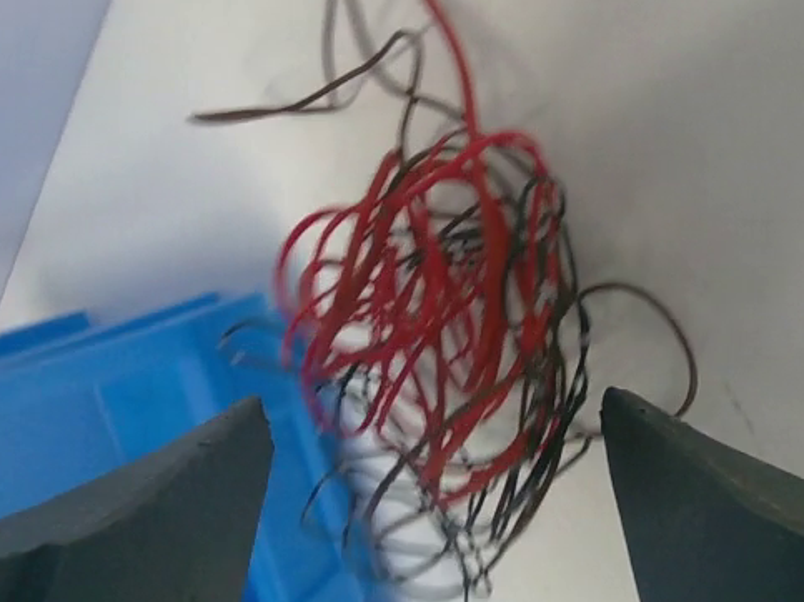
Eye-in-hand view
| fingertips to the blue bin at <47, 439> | 312 millimeters. |
